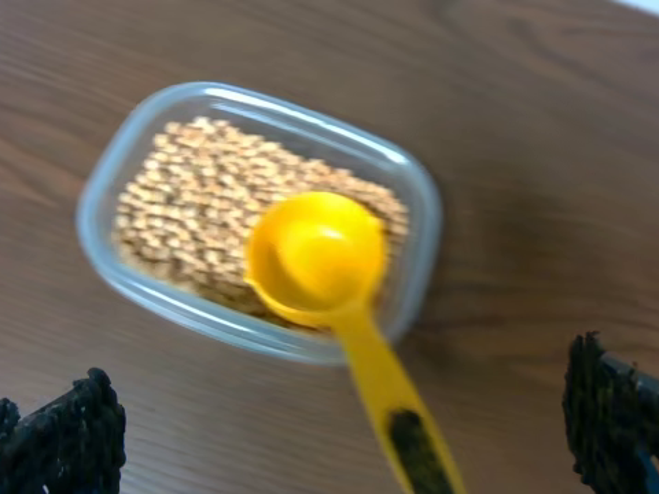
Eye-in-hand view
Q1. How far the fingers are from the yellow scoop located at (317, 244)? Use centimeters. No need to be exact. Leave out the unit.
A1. 14

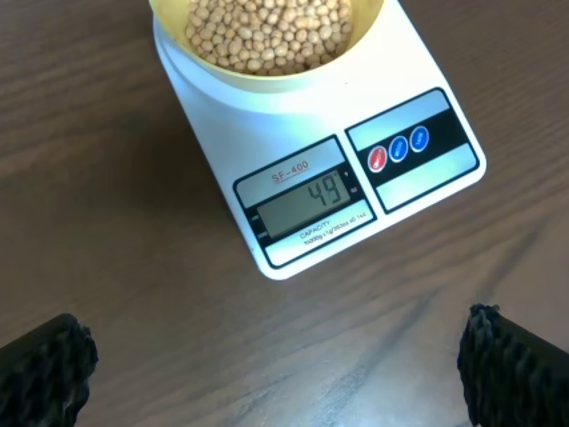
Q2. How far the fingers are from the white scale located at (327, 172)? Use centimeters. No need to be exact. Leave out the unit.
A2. 16

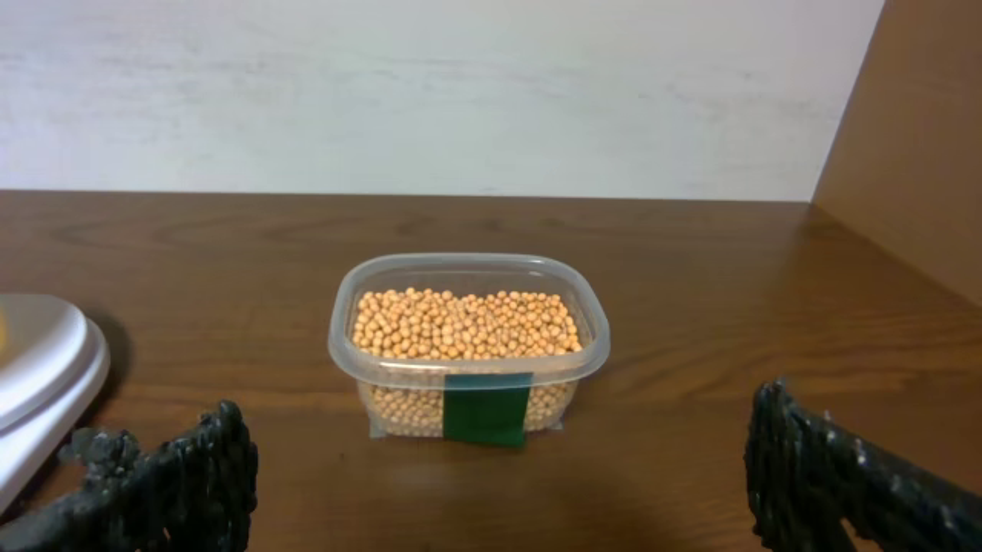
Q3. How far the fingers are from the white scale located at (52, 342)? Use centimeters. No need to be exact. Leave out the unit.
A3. 33

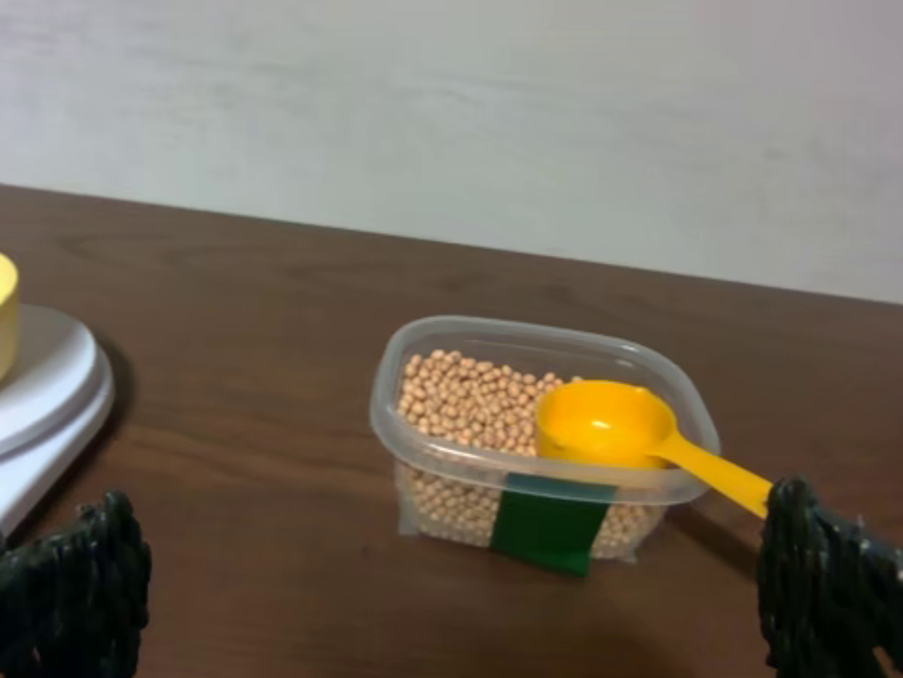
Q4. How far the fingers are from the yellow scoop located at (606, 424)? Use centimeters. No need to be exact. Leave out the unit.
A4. 24

